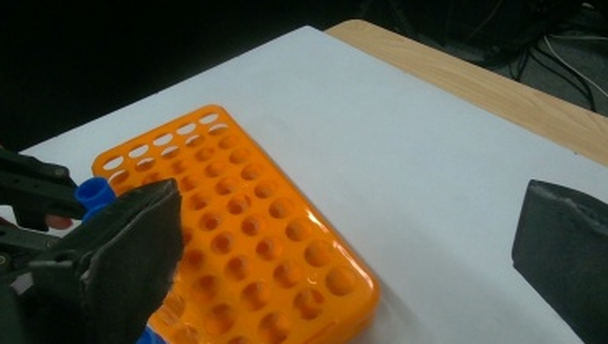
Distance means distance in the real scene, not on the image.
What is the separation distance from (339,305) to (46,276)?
0.526 feet

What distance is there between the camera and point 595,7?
5.006 feet

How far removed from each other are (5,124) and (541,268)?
45.93 inches

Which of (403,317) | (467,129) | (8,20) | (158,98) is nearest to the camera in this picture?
(403,317)

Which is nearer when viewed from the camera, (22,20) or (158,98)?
(158,98)

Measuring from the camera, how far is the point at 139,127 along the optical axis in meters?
0.42

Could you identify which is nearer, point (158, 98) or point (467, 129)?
point (467, 129)

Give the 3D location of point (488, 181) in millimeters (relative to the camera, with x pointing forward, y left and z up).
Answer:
(299, -157, -8)

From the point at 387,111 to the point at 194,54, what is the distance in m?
0.92

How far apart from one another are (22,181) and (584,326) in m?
0.27

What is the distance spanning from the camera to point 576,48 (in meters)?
1.51

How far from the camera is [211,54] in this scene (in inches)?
46.07

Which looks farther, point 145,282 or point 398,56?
point 398,56

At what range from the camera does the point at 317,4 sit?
137.1cm

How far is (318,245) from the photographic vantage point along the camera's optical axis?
223 millimetres

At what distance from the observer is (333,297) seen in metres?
0.20

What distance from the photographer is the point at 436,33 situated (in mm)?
1436

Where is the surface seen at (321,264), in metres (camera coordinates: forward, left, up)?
(0.214, -0.011, -0.056)

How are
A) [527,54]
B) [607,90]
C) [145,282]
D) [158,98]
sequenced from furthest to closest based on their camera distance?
[527,54]
[607,90]
[158,98]
[145,282]

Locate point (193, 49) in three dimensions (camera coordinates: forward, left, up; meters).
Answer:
(1.120, 0.348, 0.385)

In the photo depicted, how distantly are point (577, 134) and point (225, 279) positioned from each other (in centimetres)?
36.6

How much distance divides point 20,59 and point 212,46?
0.51 m

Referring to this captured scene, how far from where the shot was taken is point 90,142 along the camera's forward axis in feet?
1.34
